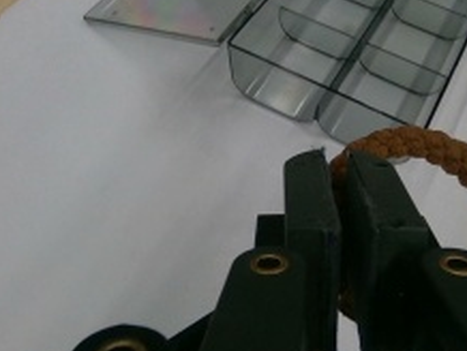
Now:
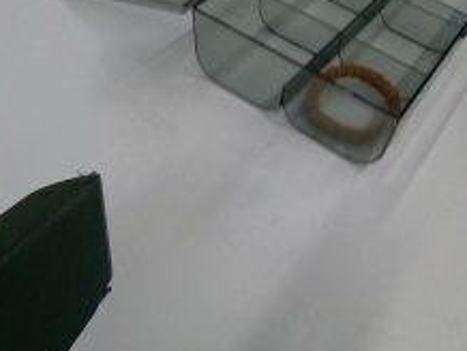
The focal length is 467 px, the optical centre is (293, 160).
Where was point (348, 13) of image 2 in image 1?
[360, 10]
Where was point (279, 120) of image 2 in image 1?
[314, 131]
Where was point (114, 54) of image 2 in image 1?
[157, 84]
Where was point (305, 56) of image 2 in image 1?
[326, 64]
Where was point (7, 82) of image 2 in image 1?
[71, 126]
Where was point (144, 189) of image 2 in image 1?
[210, 211]
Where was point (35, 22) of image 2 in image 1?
[79, 61]
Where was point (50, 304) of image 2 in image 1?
on the gripper
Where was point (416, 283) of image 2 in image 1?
hidden
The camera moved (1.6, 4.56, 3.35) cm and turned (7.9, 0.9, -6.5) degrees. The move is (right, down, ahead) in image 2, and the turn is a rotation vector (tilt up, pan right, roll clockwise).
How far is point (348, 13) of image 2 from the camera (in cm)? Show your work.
Match in image 1: (360, 10)
Lens distortion: small
Corrected for the turn = (360, 10) rotated by (-7.9, -0.9, 6.5) degrees = (363, 86)
Disparity in y = 86 - 13 = 73 px
Pixels from centre = 86 - 160 = -74 px
Depth = (focal length * move down - pixels from centre * move ahead) / disparity = (467 * 4.56 - (-74) * 3.35) / 73 = (2129.52 - (-247.9)) / 73 = 2377.42 / 73 = 32.6 cm
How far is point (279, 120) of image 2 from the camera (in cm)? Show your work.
Match in image 1: (314, 131)
Lens distortion: small
Corrected for the turn = (314, 131) rotated by (-7.9, -0.9, 6.5) degrees = (306, 198)
Disparity in y = 198 - 120 = 78 px
Pixels from centre = 198 - 160 = 38 px
Depth = (focal length * move down - pixels from centre * move ahead) / disparity = (467 * 4.56 - 38 * 3.35) / 78 = (2129.52 - 127.3) / 78 = 2002.22 / 78 = 25.7 cm
